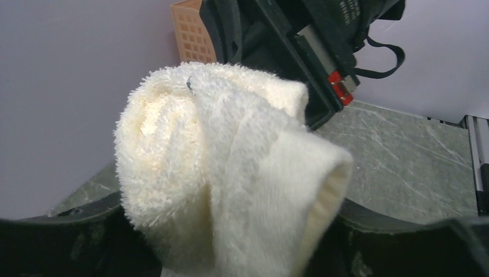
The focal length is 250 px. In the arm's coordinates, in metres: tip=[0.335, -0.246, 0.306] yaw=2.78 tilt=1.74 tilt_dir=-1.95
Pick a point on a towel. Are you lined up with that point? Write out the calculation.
Towel: at (233, 179)
Going straight down, the gripper lands: below the picture
Offset right in the picture ≈ 0.006 m
Offset up in the picture ≈ -0.055 m (measured in the arm's xy plane; from this camera angle, the point appears above the landing spot)
Picture right, in the arm's axes = (cos(yaw), sin(yaw)) = (cos(2.78), sin(2.78)) = (-0.935, 0.354)
Picture up, in the arm's axes = (-sin(yaw), cos(yaw)) = (-0.354, -0.935)
Move = offset right * picture right + offset up * picture up = 0.006 * (-0.935, 0.354) + (-0.055) * (-0.354, -0.935) = (0.014, 0.054) m
Goal = tip + move = (0.335, -0.246) + (0.014, 0.054) = (0.349, -0.192) m
Distance to move = sqrt(0.014^2 + 0.054^2) = 0.056 m
Lined up (within 0.02 m)? 0.056 >= 0.02, so no
